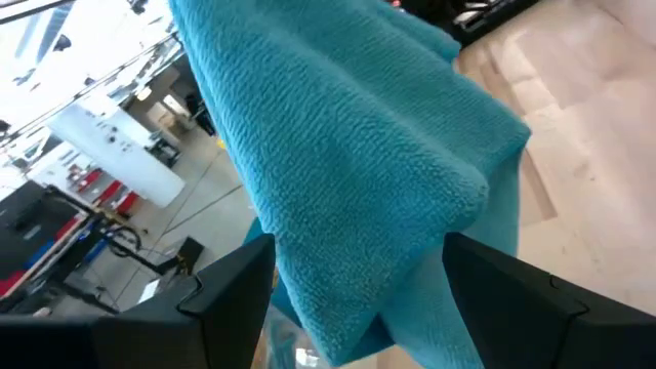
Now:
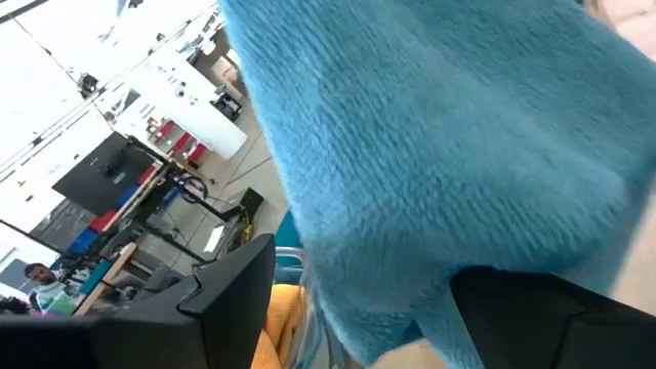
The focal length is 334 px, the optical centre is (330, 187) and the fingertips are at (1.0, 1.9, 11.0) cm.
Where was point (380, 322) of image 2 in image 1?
[352, 313]
